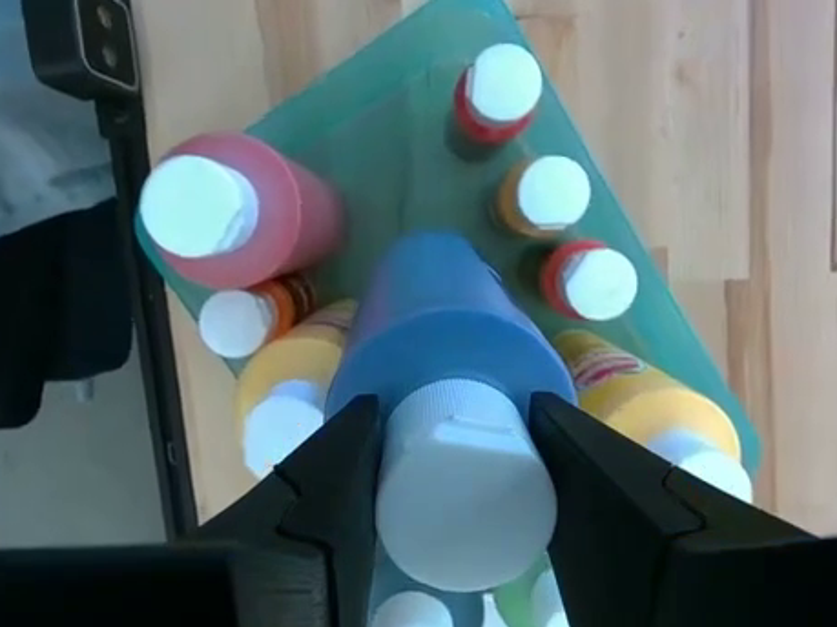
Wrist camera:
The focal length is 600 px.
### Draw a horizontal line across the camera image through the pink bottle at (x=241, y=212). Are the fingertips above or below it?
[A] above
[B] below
[B]

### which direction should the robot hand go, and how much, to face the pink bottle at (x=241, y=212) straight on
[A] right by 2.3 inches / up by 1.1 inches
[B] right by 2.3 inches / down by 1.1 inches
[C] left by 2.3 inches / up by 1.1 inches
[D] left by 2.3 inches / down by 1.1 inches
[C]

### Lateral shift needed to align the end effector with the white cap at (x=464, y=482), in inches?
left by 0.1 inches

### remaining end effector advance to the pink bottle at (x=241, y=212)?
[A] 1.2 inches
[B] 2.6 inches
[B]

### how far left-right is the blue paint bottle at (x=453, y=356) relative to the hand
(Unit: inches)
left by 0.1 inches

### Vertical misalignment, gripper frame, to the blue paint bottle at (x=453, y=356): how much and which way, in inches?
up by 0.5 inches

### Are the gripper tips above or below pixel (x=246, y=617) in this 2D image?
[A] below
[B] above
[B]

